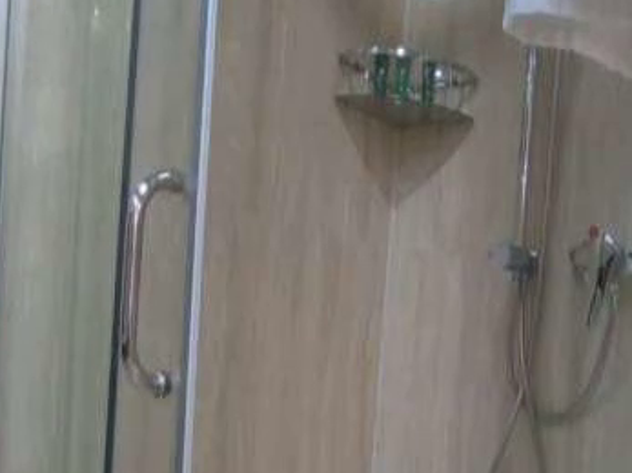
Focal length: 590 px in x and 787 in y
Can you tell how far the surface at 514,184 is from the camera in mm? Number only.
1172
What's the distance from my viewpoint to the surface at 478,384 in mm? Number only.
1171
Please tell me the depth of the surface at 572,221 as seen from the camera. Measure in mm. Number only.
1068
Depth check: which is nearer the camera, the surface at 419,266 or the surface at 498,433?
surface at 498,433
Say the depth of the surface at 381,57. Measure in mm. Number only.
1313
Distance of the surface at 445,100 from camera < 1000 millimeters?
Nope.
